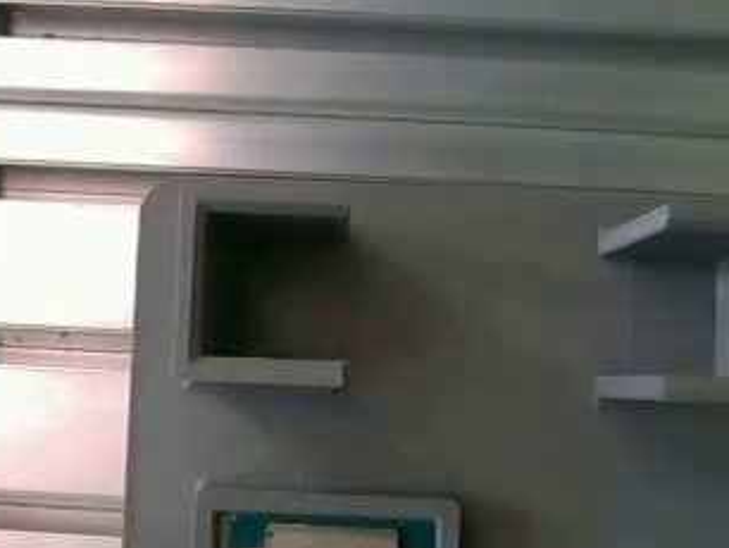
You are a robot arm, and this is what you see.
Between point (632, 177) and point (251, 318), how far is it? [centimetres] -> ~9.8 centimeters.
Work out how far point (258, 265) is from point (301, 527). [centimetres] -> ~6.0 centimeters.
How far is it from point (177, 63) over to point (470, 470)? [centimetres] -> ~12.0 centimeters.
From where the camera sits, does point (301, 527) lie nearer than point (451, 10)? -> Yes.
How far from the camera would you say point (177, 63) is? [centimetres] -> ~23.1 centimeters.
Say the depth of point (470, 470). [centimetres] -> ~21.8 centimeters.
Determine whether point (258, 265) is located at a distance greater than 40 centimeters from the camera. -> No.
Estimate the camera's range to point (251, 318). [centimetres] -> ~21.7 centimeters.
